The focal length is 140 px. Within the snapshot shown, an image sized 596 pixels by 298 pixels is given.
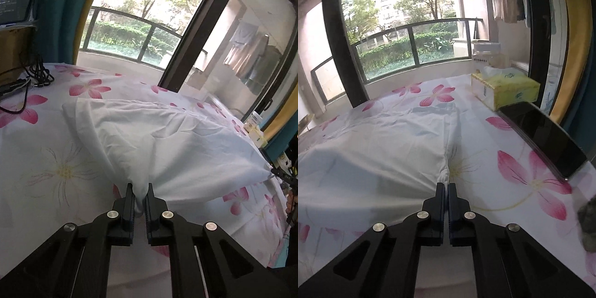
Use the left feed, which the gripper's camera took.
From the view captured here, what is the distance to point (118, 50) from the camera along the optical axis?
1455mm

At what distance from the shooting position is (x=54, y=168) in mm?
131

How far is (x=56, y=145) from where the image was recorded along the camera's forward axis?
5.96 inches

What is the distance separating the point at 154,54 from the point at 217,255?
201.4 cm

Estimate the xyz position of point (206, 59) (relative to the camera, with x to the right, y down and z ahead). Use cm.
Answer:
(94.2, -140.4, 176.9)

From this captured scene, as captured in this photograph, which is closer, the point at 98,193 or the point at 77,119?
the point at 98,193

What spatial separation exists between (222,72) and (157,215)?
2.544 m

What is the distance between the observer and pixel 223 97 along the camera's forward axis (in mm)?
2155

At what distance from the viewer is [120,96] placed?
304 millimetres

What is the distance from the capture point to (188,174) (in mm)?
158

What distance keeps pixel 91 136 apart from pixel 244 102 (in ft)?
7.900

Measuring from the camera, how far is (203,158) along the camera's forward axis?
0.190 m

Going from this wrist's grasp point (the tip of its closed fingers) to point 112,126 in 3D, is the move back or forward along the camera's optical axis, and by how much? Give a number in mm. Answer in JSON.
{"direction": "forward", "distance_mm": 35}

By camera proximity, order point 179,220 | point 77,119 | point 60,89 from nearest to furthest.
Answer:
point 179,220
point 77,119
point 60,89

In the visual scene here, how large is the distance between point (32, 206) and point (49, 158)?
6.2cm

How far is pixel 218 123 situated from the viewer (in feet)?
1.555

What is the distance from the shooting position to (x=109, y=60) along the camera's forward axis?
4.696ft

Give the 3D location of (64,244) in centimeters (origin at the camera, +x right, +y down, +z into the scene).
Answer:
(-3.8, 4.4, 4.5)

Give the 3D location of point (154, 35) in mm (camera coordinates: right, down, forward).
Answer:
(107, -1448, 1370)

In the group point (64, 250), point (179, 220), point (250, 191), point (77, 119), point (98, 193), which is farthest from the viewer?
point (250, 191)

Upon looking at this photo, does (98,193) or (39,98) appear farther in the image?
(39,98)

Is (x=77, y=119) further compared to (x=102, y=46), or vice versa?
(x=102, y=46)

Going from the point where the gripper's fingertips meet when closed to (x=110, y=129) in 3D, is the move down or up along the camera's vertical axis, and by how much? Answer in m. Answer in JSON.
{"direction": "up", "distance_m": 0.058}

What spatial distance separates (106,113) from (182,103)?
33.1 centimetres

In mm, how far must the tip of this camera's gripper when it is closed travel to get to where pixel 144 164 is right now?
23

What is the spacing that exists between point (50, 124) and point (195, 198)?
0.698 feet

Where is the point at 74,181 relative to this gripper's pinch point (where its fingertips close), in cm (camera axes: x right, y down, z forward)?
(-6.9, -0.2, 0.5)
